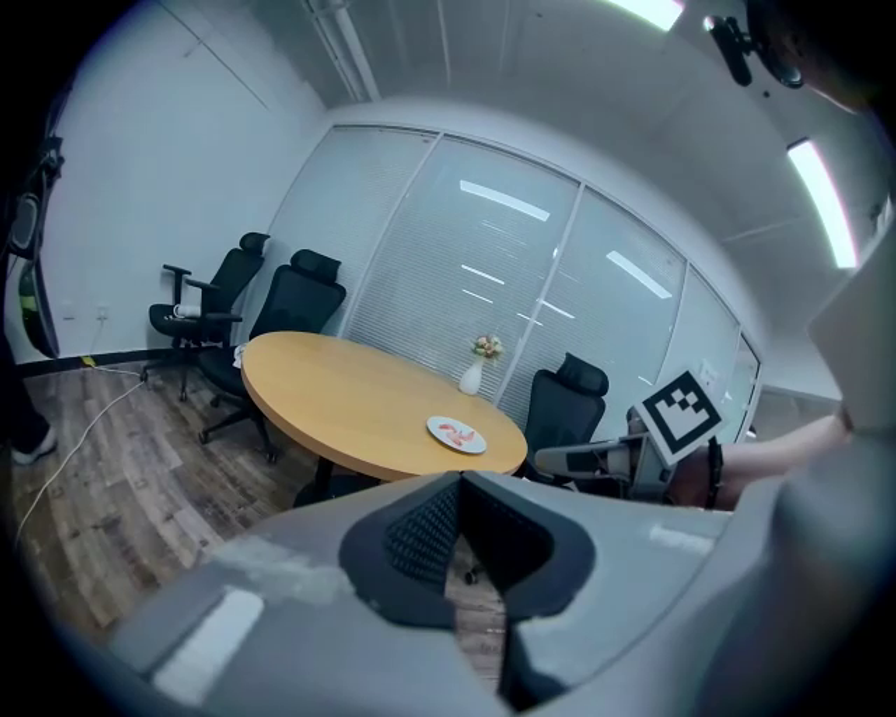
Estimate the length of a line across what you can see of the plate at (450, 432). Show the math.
Real size ≈ 15.3 cm
Edge pixels: (427, 420), (485, 449)
Size in pixels = sqrt((485 - 427)^2 + (449 - 420)^2) = 65 px
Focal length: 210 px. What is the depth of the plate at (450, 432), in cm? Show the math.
Distance from the camera = focal length * real size / size in pixels = 210 * 15.3 / 65 = 49.4 cm
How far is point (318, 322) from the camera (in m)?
1.150
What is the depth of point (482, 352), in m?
0.961
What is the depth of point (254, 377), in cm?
32.3
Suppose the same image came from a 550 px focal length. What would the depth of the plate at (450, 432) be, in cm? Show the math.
Distance from the camera = focal length * real size / size in pixels = 550 * 15.3 / 65 = 129.5 cm
